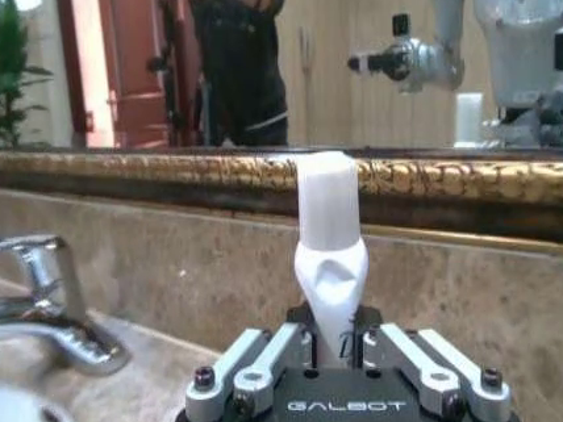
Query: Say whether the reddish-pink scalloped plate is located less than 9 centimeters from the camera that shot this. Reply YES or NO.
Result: I can't see the reddish-pink scalloped plate here.
Query: How far away does the tube sit from the point where this was shot? Answer in centimeters. Tell me briefly.
Result: Looks like 19.6 centimeters.
